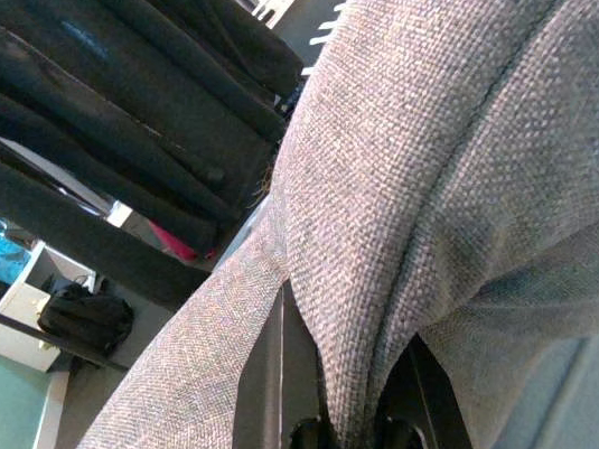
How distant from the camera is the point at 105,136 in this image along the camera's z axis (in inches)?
24.48

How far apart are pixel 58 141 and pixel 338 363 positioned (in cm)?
64.0

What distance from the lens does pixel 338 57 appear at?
0.250 ft

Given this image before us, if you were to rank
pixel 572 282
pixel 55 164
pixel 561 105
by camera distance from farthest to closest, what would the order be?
pixel 55 164
pixel 572 282
pixel 561 105

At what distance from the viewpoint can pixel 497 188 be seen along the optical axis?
0.200 feet

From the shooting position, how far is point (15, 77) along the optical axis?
1.873ft

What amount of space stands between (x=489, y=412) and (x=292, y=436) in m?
0.081

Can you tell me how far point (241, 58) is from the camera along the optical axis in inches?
32.37

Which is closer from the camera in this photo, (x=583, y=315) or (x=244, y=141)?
(x=583, y=315)

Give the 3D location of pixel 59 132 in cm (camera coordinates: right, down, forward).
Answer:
(-32.0, -12.3, 59.6)

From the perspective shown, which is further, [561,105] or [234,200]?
[234,200]

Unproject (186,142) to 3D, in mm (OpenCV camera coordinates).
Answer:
(-177, -128, 706)

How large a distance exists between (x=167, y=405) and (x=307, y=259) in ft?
0.203

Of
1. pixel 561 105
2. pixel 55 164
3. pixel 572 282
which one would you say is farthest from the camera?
pixel 55 164

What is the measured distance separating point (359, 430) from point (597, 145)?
52mm

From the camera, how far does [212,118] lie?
29.60 inches

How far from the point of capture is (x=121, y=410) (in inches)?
4.68

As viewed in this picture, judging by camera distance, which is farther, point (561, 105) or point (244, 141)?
point (244, 141)

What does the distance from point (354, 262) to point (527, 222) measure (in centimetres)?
2.6

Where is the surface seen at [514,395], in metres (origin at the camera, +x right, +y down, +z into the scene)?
(0.059, 0.047, 0.125)

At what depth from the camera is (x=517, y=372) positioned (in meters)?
0.118

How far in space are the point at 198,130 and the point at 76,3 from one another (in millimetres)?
250

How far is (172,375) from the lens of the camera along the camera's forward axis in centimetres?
11.3
